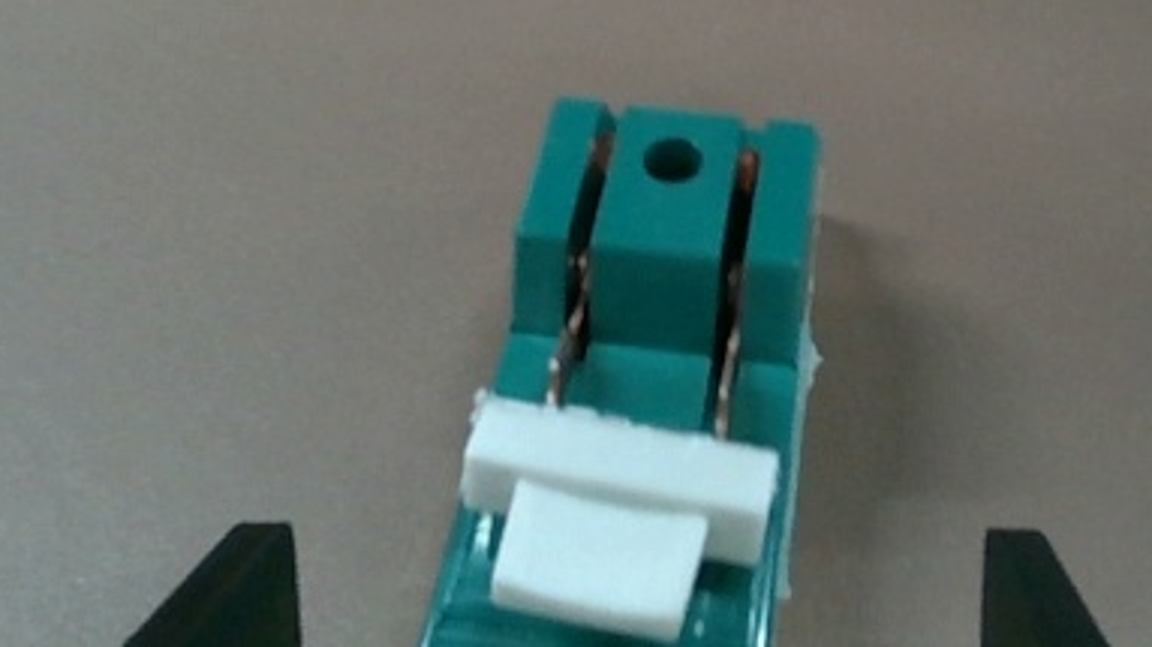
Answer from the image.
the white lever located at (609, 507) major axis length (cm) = 4
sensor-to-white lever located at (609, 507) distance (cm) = 14
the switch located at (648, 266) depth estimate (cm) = 16
